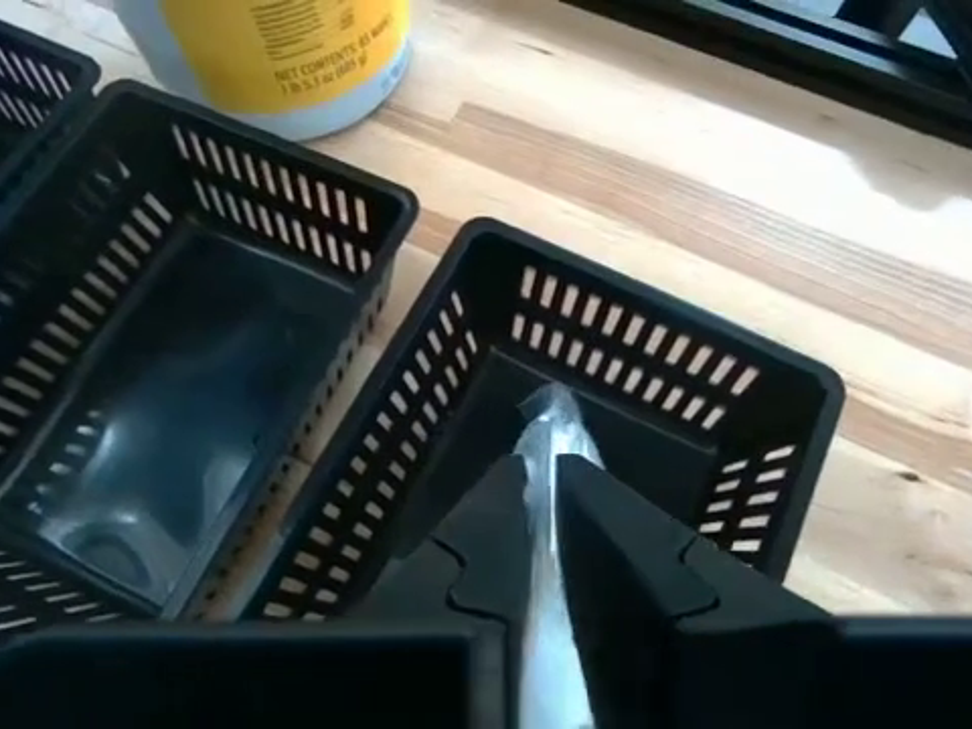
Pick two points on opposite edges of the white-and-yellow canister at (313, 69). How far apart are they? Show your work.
Actual size: about 9.3 cm
Edge pixels: (152, 69), (403, 69)
Size in pixels = 403 - 152 = 251 px
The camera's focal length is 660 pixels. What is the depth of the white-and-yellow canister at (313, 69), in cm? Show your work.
Depth = focal length * actual size / size in pixels = 660 * 9.3 / 251 = 24.5 cm
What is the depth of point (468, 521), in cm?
7.9
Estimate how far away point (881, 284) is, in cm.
23.7
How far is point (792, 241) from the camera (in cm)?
24.4
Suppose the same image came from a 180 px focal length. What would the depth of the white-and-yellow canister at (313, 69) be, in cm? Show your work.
Depth = focal length * actual size / size in pixels = 180 * 9.3 / 251 = 6.7 cm
